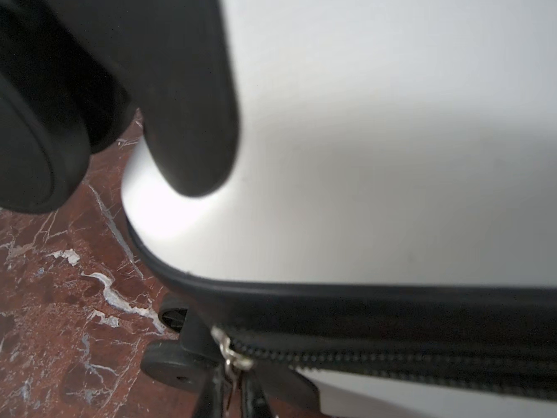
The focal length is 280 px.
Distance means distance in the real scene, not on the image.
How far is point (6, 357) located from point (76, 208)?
0.588ft

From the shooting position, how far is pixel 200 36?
0.04 metres

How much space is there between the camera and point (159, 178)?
0.197 ft

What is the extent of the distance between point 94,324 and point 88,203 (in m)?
0.18

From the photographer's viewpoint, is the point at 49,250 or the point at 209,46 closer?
the point at 209,46

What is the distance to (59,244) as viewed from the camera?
29.3 centimetres

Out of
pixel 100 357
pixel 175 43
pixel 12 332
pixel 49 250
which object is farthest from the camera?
pixel 49 250

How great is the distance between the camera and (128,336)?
0.21 metres

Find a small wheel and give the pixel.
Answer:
[172,367]

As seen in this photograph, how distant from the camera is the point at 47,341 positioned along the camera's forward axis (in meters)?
0.21

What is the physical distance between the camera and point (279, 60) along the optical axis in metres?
0.04

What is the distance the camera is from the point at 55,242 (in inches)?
11.70

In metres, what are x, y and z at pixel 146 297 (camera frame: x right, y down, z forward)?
(-0.116, 0.073, 0.229)

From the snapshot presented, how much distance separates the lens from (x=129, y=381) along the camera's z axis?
0.607 ft

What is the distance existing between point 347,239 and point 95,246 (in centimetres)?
31.5

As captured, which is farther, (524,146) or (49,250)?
(49,250)

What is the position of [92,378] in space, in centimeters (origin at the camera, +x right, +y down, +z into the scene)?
(-14.1, 12.1, 18.9)

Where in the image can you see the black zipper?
[446,358]
